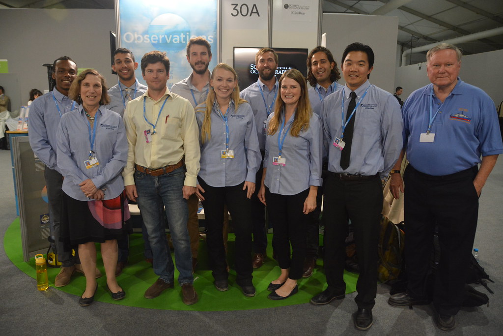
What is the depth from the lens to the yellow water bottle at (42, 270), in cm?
258.8
